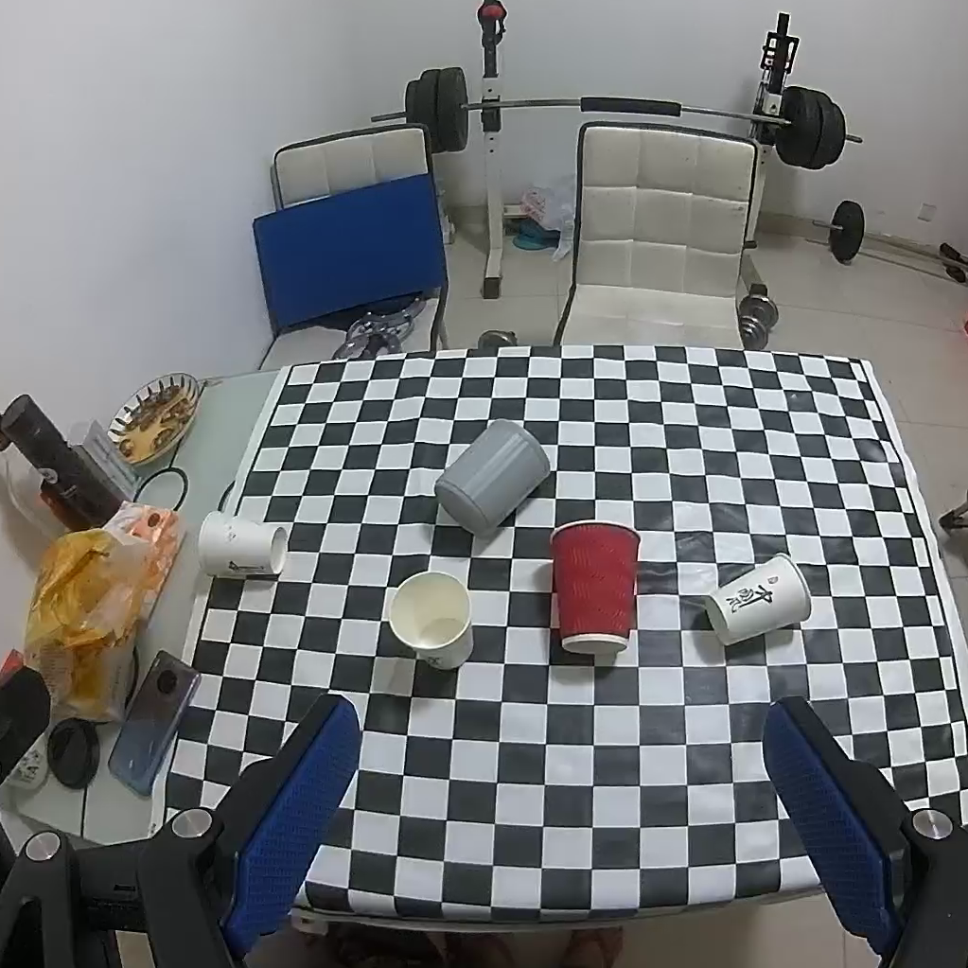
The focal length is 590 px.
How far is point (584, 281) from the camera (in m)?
1.345
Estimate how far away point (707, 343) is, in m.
1.258
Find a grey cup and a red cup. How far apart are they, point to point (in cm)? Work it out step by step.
Grey cup: at (498, 472), depth: about 59.8 cm
Red cup: at (592, 557), depth: about 54.3 cm
Offset in the image plane: about 12.8 cm
Depth offset = 59.8 - 54.3 = 5.5 cm
Straight-line distance = sqrt(offset in the image plane^2 + depth offset^2) = sqrt(12.8^2 + 5.5^2) = 13.9 cm
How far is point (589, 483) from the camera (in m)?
0.680
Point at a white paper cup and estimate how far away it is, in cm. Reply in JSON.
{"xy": [771, 596], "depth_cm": 53.7}
